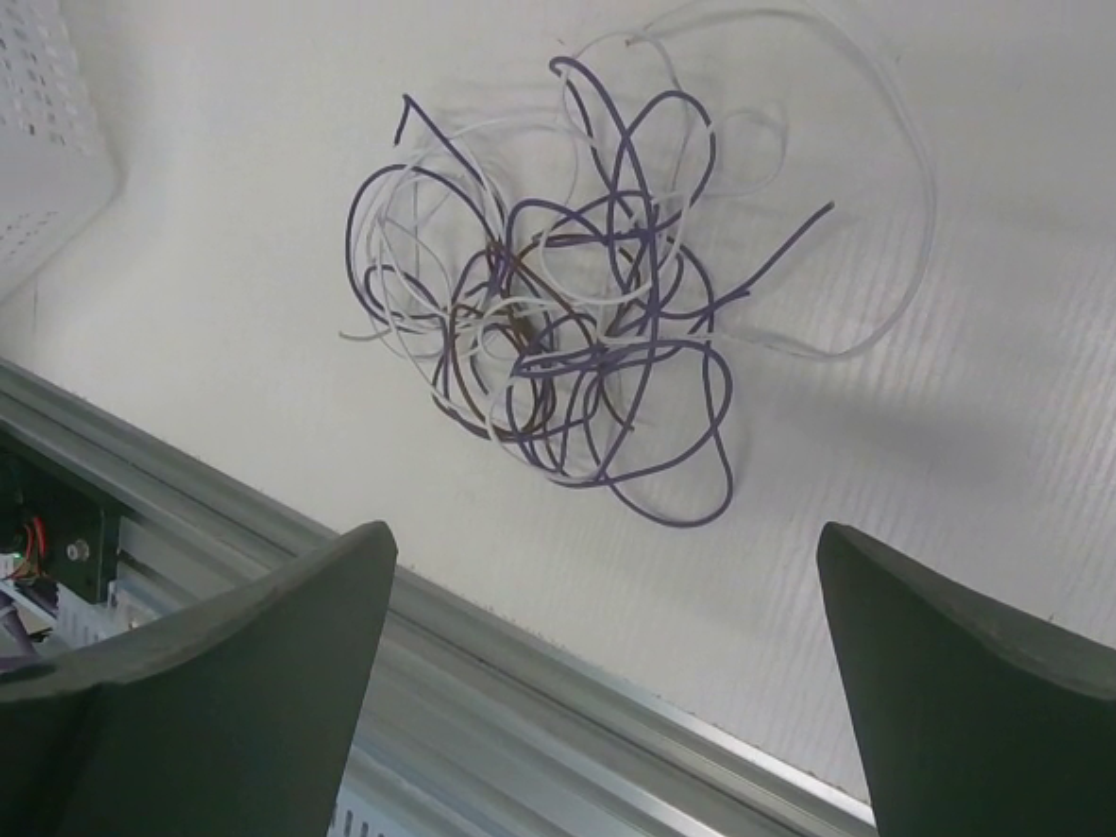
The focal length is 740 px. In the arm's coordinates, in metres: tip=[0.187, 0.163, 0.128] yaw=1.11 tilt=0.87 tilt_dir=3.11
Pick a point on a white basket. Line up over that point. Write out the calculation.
White basket: pixel (57, 169)
Going straight down, the gripper lands at: (757, 478)
Gap right in the image: about -0.333 m
Gap up in the image: about 0.137 m
Image right, in the arm's axes = (cos(yaw), sin(yaw)) = (cos(1.11), sin(1.11)) = (0.445, 0.896)
Image up, in the arm's axes = (-sin(yaw), cos(yaw)) = (-0.896, 0.445)
Move = gap right * image right + gap up * image up = -0.333 * (0.445, 0.896) + 0.137 * (-0.896, 0.445) = (-0.271, -0.237) m
New position = tip + move = (0.187, 0.163) + (-0.271, -0.237) = (-0.084, -0.074) m
Distance to move = sqrt((-0.271)^2 + (-0.237)^2) = 0.360 m
Lined up to begin with (within 0.02 m)? 0.360 >= 0.02, so no
